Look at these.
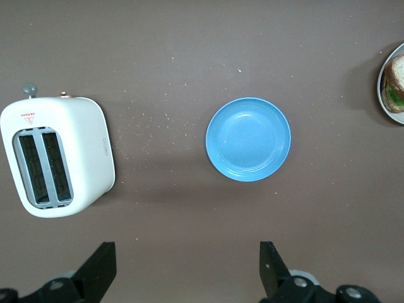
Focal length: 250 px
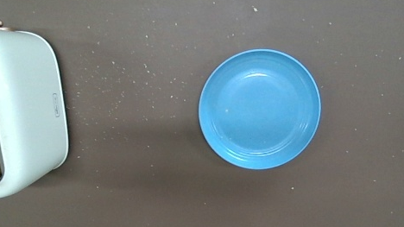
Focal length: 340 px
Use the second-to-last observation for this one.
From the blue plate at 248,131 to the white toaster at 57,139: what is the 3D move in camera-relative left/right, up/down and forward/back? left: 37 cm, down: 3 cm, back: 15 cm
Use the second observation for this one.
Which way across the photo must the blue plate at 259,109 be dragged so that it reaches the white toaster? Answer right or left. left
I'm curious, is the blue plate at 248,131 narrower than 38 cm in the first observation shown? yep
